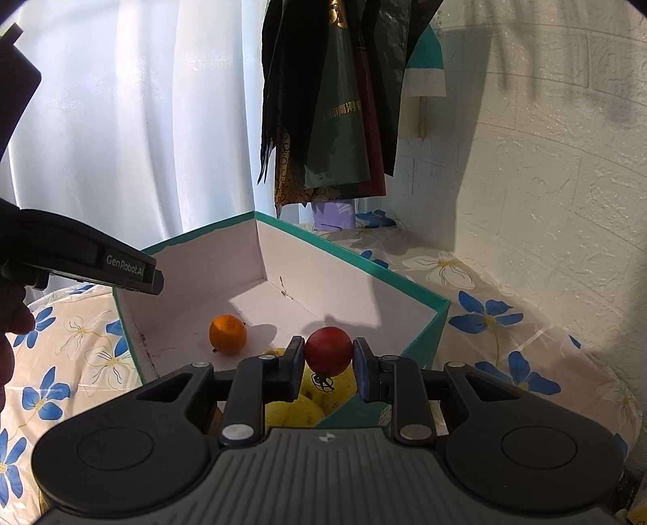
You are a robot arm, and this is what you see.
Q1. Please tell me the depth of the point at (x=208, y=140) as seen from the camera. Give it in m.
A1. roughly 0.472 metres

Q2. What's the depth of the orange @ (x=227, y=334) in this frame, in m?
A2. roughly 0.296 metres

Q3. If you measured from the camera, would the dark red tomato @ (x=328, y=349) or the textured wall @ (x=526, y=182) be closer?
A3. the dark red tomato

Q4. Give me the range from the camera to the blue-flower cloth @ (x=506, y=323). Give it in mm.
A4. roughly 333 millimetres

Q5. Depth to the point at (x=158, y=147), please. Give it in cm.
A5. roughly 44.7 centimetres

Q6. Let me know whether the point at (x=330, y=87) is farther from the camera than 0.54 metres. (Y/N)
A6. N

